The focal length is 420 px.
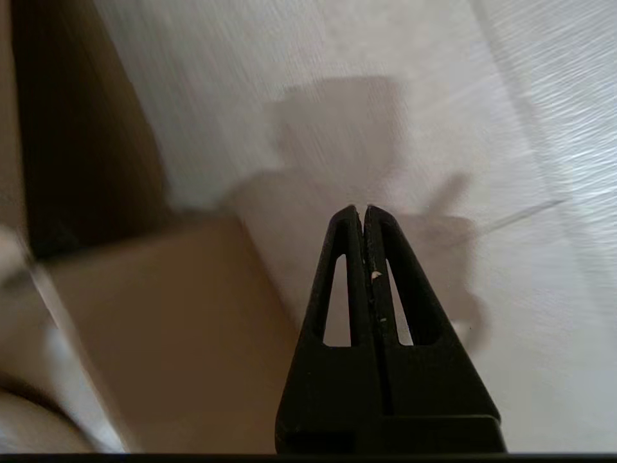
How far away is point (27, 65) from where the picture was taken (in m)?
0.247

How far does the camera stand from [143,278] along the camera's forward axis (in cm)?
16.4

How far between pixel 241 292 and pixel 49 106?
0.164 meters

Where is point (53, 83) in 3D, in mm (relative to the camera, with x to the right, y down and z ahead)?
(-147, -85, 244)

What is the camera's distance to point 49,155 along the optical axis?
258mm

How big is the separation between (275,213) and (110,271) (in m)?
0.088

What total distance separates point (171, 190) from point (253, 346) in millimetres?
100

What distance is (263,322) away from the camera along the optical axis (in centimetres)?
21.3

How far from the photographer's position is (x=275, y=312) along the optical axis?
222 mm

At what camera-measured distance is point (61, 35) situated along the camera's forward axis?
0.235 m

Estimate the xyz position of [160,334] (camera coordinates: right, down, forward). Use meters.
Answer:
(-0.059, 0.042, 0.168)

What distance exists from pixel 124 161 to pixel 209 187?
0.057 meters

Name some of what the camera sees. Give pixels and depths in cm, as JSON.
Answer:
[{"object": "shoebox", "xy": [171, 321], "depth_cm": 17.1}]

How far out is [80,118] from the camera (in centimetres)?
24.5

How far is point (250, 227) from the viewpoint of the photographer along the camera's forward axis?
0.224 m
